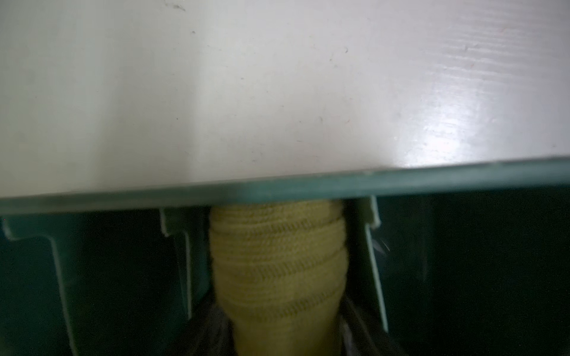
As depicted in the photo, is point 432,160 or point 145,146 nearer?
point 432,160

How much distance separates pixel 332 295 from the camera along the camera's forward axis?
7.1 cm

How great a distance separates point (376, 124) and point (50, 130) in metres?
0.236

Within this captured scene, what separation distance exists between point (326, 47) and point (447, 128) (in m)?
0.082

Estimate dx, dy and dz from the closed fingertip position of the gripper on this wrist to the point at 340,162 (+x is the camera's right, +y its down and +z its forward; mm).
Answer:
(36, -60, 30)

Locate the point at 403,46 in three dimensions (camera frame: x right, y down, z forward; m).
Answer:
(0.067, -0.069, 0.112)

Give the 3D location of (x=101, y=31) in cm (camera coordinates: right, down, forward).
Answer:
(-12.6, -9.4, 13.6)

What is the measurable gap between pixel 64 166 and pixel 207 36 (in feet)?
0.478

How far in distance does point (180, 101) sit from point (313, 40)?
0.093m

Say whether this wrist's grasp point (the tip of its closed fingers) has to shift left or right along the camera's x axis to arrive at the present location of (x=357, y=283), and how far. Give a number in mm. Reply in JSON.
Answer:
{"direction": "right", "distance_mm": 31}

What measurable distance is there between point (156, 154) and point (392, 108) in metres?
0.158

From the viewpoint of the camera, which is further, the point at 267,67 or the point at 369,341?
the point at 267,67

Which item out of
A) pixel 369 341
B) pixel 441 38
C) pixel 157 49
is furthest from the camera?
pixel 157 49

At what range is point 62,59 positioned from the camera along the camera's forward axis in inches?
5.62

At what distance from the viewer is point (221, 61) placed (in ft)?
0.416

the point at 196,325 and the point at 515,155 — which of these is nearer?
the point at 196,325

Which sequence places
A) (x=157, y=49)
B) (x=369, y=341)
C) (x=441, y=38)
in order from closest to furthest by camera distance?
(x=369, y=341) → (x=441, y=38) → (x=157, y=49)

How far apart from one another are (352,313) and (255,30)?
146mm

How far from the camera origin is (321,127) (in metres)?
0.123

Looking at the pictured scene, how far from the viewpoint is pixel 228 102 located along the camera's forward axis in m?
0.129

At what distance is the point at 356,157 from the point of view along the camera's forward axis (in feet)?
0.403

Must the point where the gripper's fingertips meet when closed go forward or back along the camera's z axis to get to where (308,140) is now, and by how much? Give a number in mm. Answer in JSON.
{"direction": "forward", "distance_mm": 31}

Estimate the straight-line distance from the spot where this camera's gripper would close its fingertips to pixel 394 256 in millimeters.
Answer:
79

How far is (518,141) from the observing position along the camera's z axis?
110 mm

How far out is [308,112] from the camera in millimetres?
123

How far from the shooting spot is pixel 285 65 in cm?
12.2

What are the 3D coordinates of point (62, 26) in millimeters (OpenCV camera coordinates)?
(-156, -99, 140)
